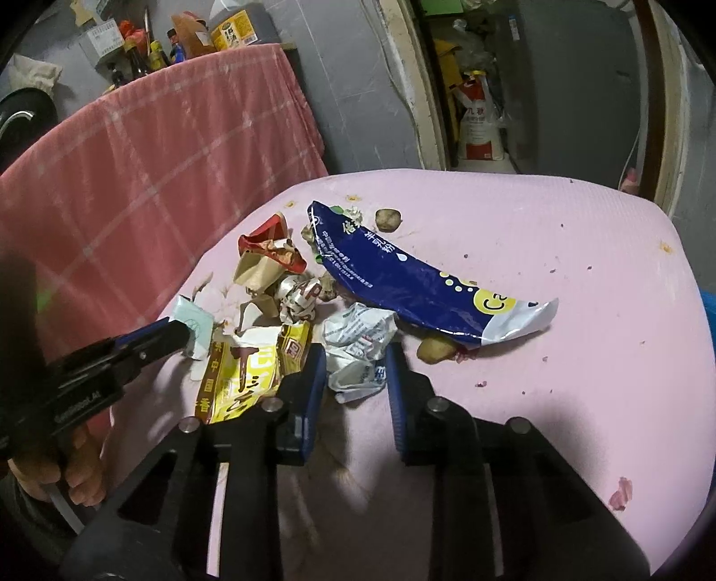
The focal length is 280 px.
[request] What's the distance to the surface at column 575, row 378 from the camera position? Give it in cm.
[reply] The surface at column 575, row 378 sits 8.3 cm from the camera.
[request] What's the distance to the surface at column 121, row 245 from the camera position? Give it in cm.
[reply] The surface at column 121, row 245 sits 21.7 cm from the camera.
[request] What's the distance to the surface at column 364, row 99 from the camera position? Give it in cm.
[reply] The surface at column 364, row 99 sits 50.8 cm from the camera.
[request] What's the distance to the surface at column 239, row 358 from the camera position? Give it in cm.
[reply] The surface at column 239, row 358 sits 13.4 cm from the camera.
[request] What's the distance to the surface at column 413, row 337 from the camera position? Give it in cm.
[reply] The surface at column 413, row 337 sits 13.0 cm from the camera.
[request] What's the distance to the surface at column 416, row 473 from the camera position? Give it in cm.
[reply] The surface at column 416, row 473 sits 8.1 cm from the camera.
